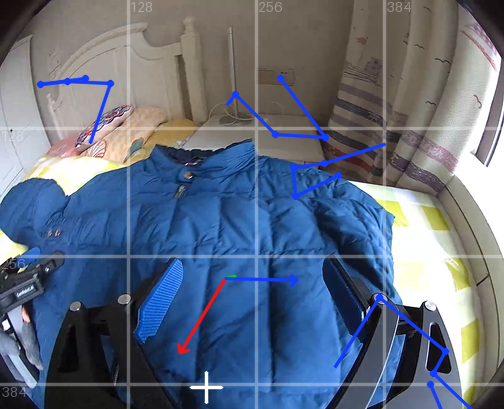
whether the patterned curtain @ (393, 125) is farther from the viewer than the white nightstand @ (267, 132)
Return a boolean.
False
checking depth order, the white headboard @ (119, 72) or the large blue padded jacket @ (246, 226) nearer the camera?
In the comparison between the white headboard @ (119, 72) and the large blue padded jacket @ (246, 226), the closer to the camera is the large blue padded jacket.
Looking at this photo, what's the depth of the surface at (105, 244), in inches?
From where the picture was taken, the surface at (105, 244) is about 6.7 in away.
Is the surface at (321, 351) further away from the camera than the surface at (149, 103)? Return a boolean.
False
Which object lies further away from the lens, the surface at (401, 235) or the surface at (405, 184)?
Of the surface at (401, 235) and the surface at (405, 184), the one farther from the camera is the surface at (405, 184).
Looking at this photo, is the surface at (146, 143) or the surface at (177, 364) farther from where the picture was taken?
Of the pair the surface at (146, 143) and the surface at (177, 364), the one farther out is the surface at (146, 143).
